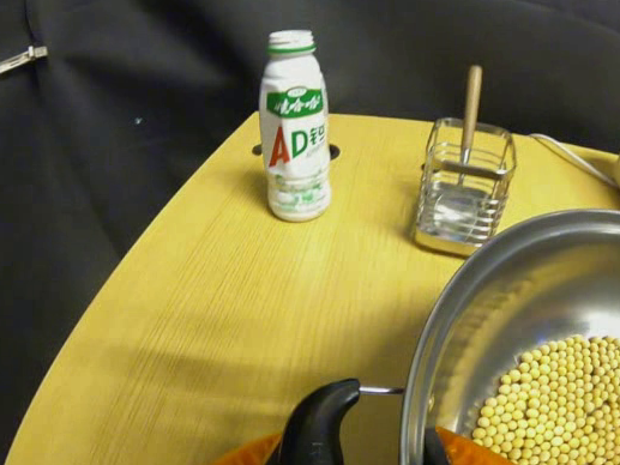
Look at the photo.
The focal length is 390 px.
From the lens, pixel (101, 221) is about 63.3 centimeters away.
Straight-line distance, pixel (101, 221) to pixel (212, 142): 26.4 centimeters.
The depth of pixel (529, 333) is 18.5 centimeters.
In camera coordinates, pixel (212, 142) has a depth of 68.6 centimeters.
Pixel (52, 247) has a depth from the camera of 55.4 centimeters.
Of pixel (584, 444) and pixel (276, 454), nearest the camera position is pixel (276, 454).
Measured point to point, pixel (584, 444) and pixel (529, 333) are 8.2 centimeters apart.
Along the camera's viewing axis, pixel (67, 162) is 55.7 centimeters out.
